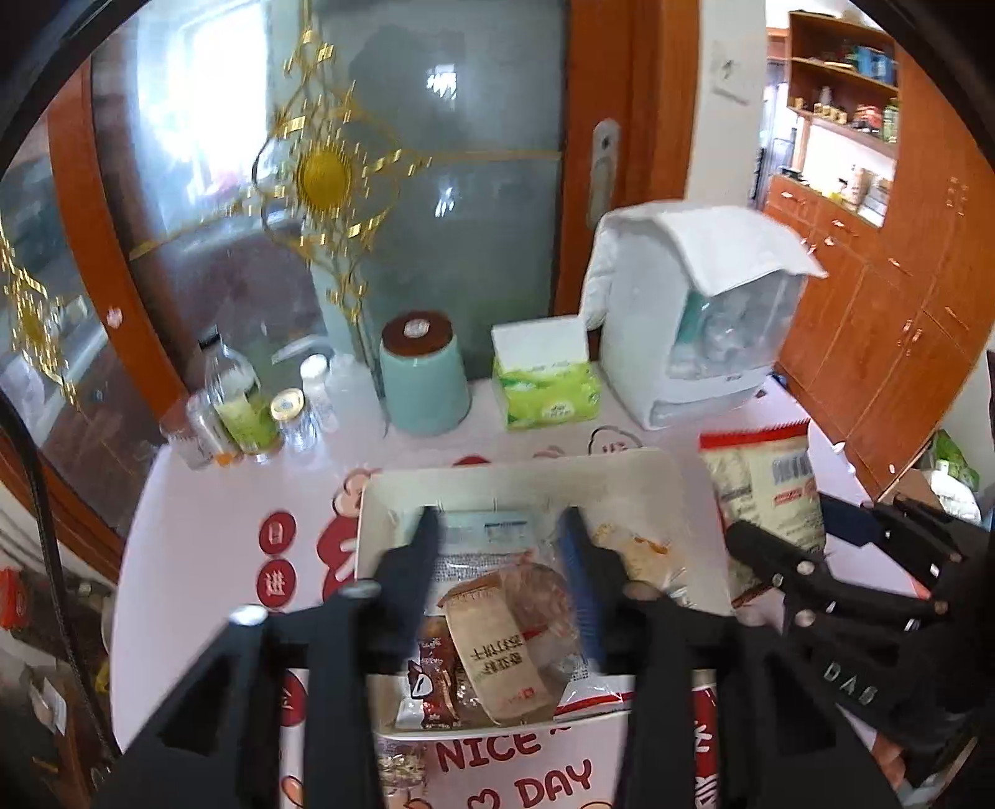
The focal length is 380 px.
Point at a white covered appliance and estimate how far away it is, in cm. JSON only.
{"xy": [691, 324], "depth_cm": 40.1}
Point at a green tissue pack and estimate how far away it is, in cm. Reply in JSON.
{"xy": [544, 386], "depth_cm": 47.6}
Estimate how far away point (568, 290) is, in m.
0.529
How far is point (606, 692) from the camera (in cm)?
22.1
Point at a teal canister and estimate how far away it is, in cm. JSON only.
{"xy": [423, 379], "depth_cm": 43.7}
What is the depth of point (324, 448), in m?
0.488
